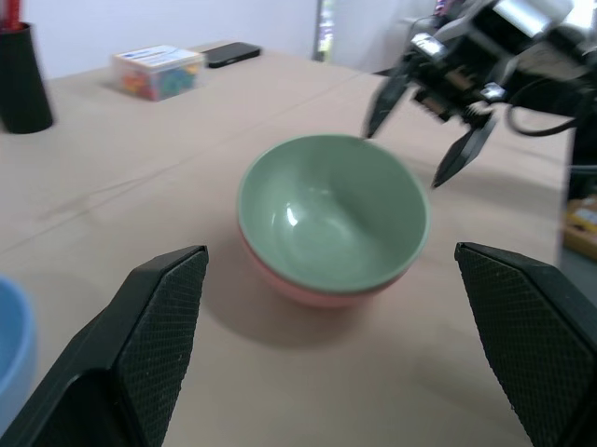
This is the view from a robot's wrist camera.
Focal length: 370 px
> How far is the pink bowl located at (x=321, y=296) from me, looking through this camera? Tell me briefly.
239 millimeters, roughly.
> How much distance lies between the pink bowl located at (x=321, y=296) and pixel (x=237, y=140), point to point? Tell me briefly.
Straight line: 332 millimeters.
> For this image, determine the depth of pixel (x=237, y=140). Tell me briefly.
The depth is 509 millimeters.
> What's the length of the vector from pixel (x=538, y=360) to pixel (x=127, y=303)? Tell me briefly.
About 78 millimeters, straight-line.
> How far back from the lens is pixel (x=31, y=250)? Tell me briefly.
It's roughly 327 millimeters from the lens.
